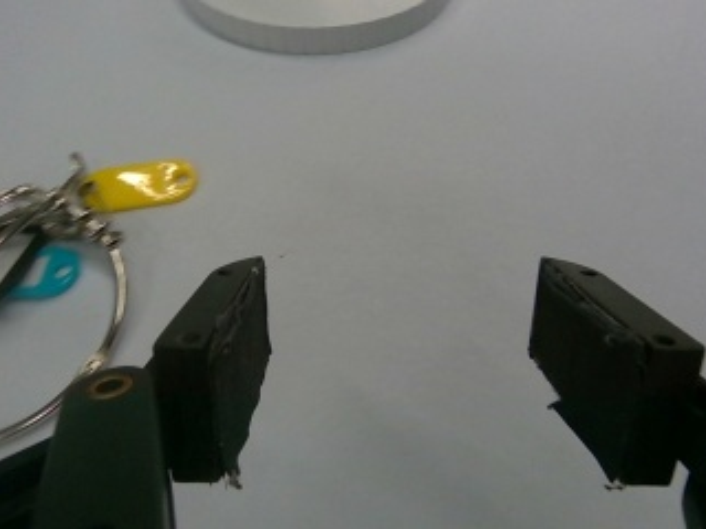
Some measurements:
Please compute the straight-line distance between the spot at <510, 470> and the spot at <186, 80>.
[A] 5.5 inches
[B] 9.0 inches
[B] 9.0 inches
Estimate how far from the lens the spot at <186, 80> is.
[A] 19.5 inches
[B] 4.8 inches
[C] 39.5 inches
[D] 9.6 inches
[D] 9.6 inches
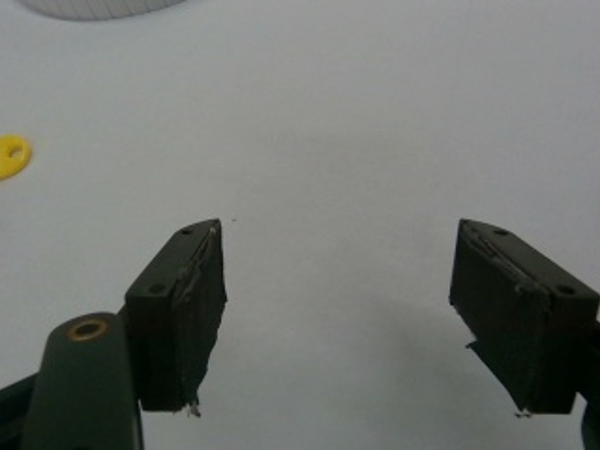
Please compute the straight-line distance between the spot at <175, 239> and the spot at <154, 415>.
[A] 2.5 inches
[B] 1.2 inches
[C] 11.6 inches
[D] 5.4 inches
[A] 2.5 inches
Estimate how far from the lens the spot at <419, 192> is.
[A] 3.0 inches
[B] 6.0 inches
[B] 6.0 inches
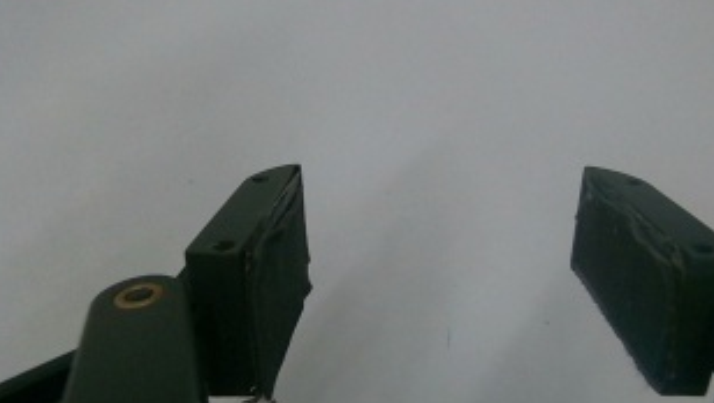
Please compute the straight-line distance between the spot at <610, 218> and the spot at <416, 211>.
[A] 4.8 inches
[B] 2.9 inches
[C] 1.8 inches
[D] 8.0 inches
[B] 2.9 inches
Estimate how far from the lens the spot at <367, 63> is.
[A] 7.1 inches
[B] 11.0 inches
[A] 7.1 inches
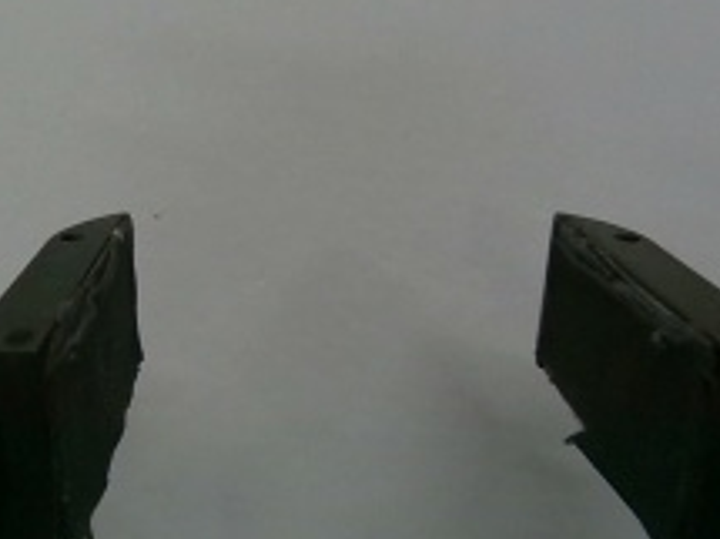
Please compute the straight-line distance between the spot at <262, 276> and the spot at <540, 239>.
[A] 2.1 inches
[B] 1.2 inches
[A] 2.1 inches
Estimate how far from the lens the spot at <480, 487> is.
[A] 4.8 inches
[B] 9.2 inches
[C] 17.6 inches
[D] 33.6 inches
[A] 4.8 inches
